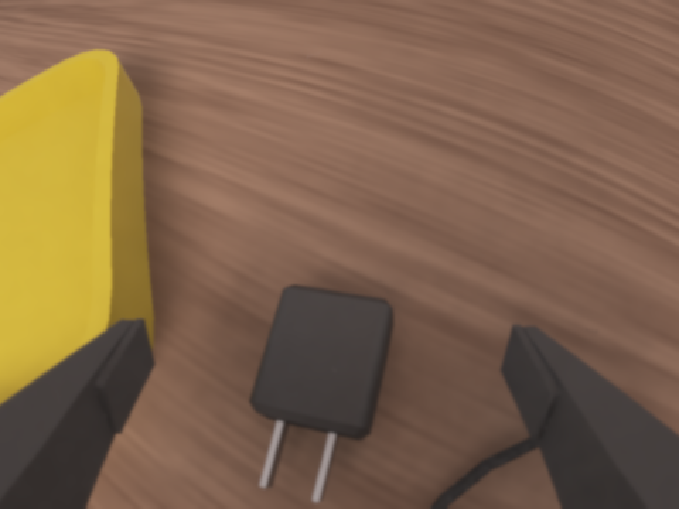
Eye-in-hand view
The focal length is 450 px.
The 3D distance between the charger seen at (321, 369) and the tray seen at (6, 252) comes to 14.5 cm.
The segment joining pixel (120, 219) and pixel (202, 369) has a length of 5.3 cm.
For the charger seen at (321, 369) versus the tray seen at (6, 252), the deeper object is the tray.
Checking pixel (212, 84) against pixel (227, 219), the farther from the camera turns out to be pixel (212, 84).
In the comparison between pixel (120, 219) and pixel (633, 41), the closer to the camera is pixel (120, 219).
In the real scene, pixel (212, 84) and pixel (262, 236) are separated by 8.8 cm, point to point.
